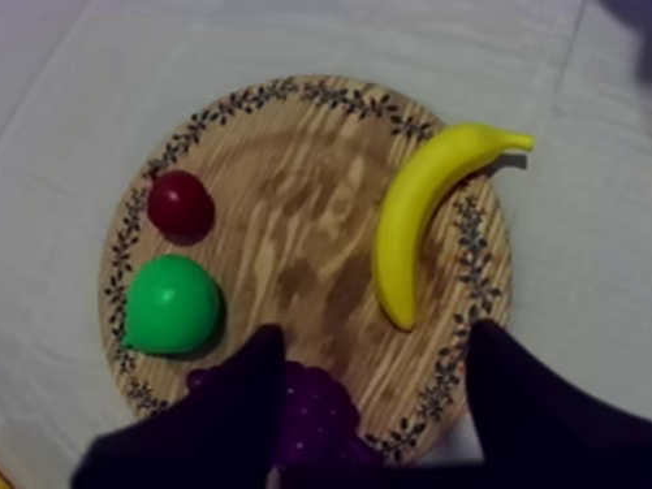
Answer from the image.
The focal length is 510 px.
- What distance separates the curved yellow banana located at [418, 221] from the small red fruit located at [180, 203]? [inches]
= 7.1
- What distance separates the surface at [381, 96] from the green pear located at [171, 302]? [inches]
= 8.8
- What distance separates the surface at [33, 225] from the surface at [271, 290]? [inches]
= 11.8
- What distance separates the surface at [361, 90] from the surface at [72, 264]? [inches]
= 12.3
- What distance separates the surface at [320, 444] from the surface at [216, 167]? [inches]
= 9.5
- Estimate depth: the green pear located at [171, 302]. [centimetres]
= 33.6
